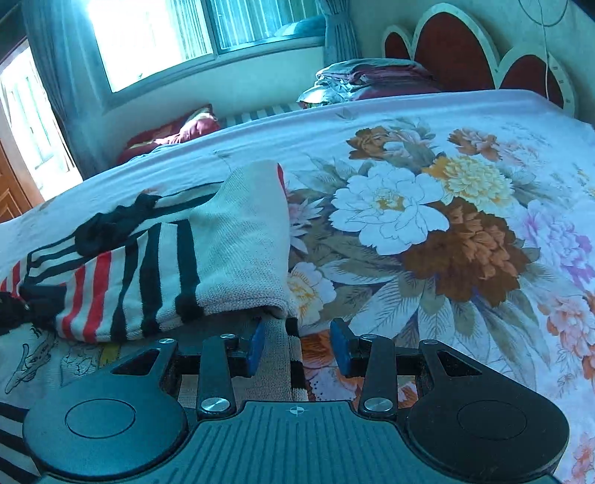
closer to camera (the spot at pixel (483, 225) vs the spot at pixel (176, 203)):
the spot at pixel (483, 225)
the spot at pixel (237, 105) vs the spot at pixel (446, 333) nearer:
the spot at pixel (446, 333)
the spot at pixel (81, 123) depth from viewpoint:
1.318 metres
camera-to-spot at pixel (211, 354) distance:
0.081 metres
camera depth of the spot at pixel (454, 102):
0.457 metres
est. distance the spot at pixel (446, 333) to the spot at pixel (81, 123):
2.196 metres
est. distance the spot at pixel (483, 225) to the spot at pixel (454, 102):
0.412 metres
